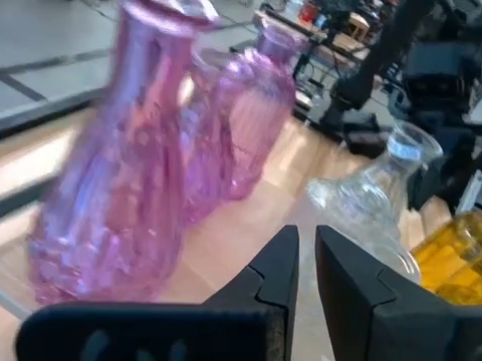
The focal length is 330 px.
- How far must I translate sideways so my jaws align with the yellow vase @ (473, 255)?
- Right by 0.107 metres
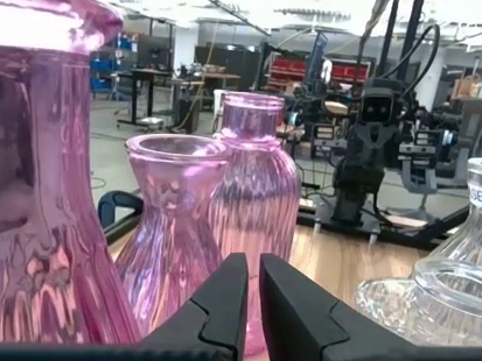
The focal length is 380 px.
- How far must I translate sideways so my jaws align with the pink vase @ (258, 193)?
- Right by 0.006 metres
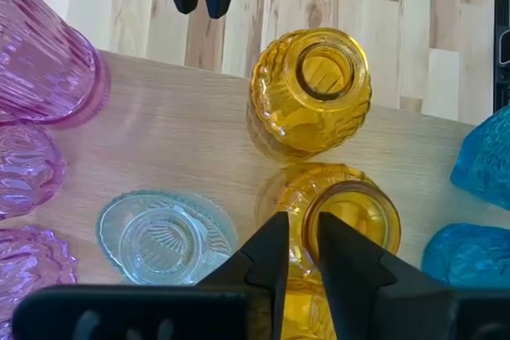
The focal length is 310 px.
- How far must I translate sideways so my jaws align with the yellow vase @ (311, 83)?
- Right by 0.003 metres
